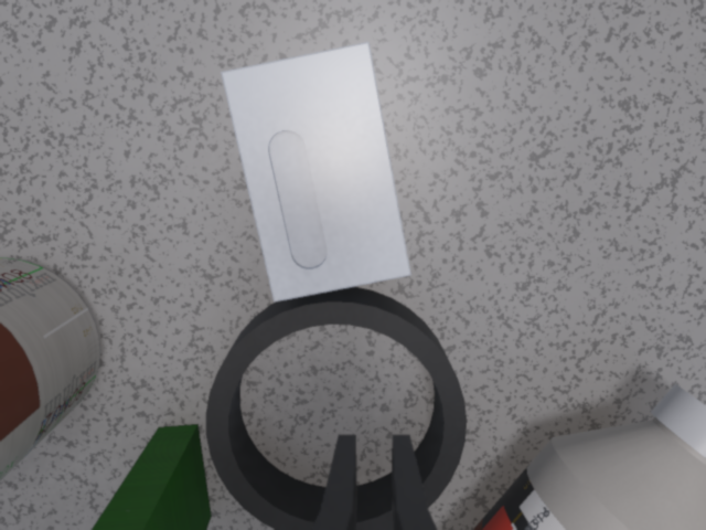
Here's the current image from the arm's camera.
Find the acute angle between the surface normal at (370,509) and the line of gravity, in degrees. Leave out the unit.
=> 90
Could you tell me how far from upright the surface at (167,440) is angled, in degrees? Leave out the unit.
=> 0
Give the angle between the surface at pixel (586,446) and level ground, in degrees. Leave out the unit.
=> 89
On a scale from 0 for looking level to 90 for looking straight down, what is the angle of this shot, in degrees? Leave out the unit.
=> 78
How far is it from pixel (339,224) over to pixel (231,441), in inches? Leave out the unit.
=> 3.5
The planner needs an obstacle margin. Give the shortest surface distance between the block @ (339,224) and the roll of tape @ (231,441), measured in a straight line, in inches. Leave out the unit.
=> 0.2
